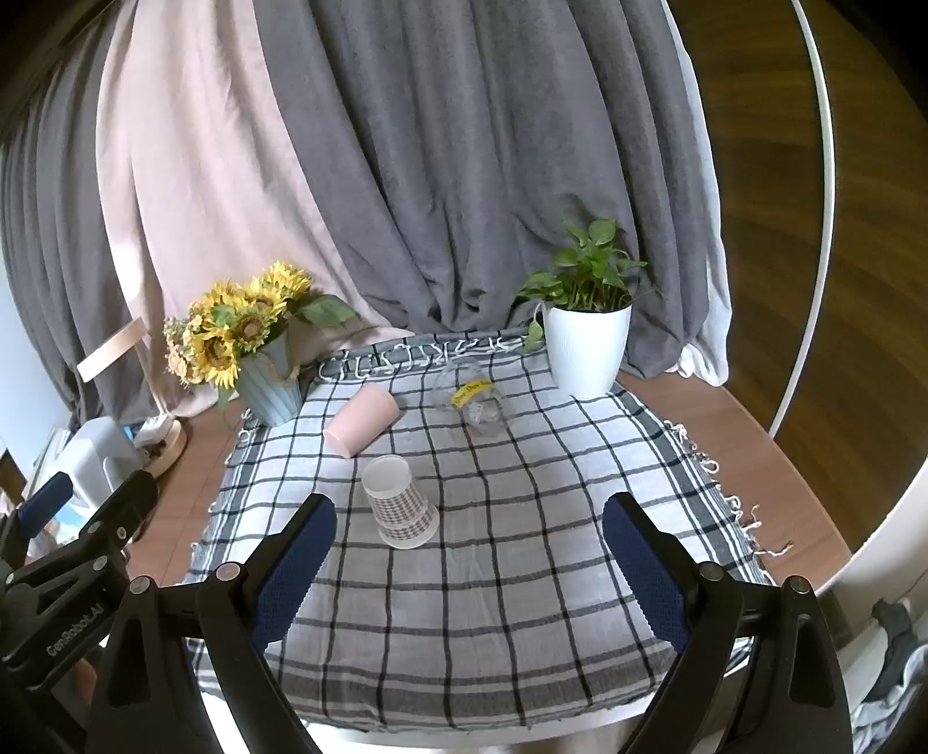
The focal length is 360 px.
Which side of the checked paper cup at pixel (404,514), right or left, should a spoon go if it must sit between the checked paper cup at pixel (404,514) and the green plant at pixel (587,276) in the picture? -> Right.
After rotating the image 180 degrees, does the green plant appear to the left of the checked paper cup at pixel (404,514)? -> Yes.
